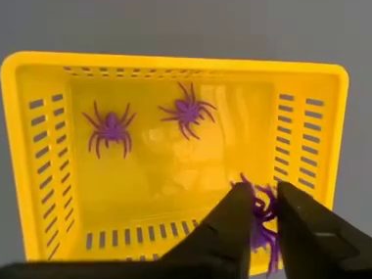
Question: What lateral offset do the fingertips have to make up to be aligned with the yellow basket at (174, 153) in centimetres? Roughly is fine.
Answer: 5 left

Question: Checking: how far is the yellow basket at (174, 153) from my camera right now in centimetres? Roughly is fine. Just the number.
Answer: 20

